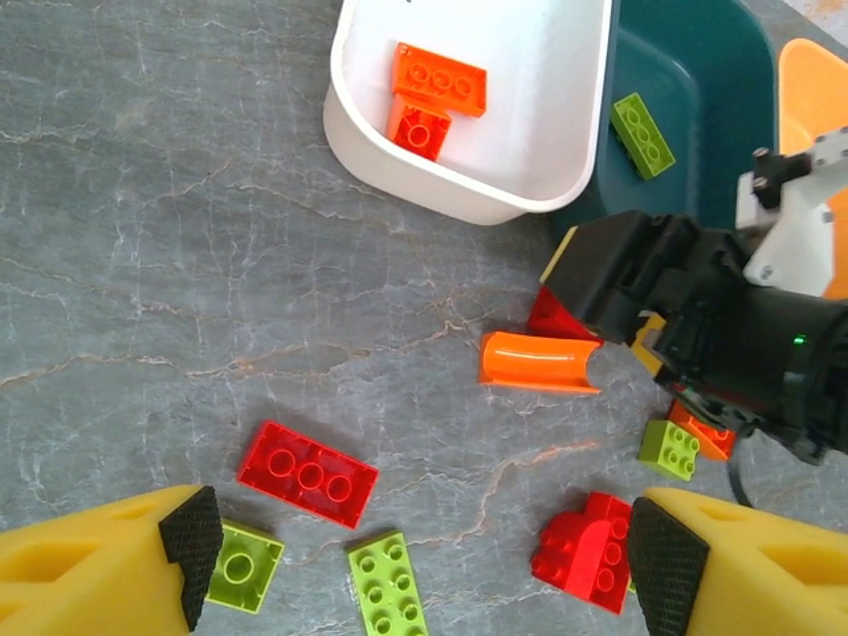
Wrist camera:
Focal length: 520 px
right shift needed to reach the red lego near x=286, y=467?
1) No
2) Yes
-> 1) No
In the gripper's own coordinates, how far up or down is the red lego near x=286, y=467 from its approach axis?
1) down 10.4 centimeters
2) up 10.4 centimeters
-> 1) down 10.4 centimeters
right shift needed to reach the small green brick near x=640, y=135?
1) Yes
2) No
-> 1) Yes
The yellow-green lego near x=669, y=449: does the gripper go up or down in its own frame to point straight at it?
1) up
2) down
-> 2) down
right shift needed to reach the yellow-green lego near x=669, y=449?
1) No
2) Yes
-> 2) Yes
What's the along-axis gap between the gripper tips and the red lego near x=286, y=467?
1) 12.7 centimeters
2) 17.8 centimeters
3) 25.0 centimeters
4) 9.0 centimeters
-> 1) 12.7 centimeters
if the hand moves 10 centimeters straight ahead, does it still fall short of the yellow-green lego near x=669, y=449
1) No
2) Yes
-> 2) Yes
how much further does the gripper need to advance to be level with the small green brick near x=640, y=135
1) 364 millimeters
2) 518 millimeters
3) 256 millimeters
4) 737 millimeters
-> 1) 364 millimeters
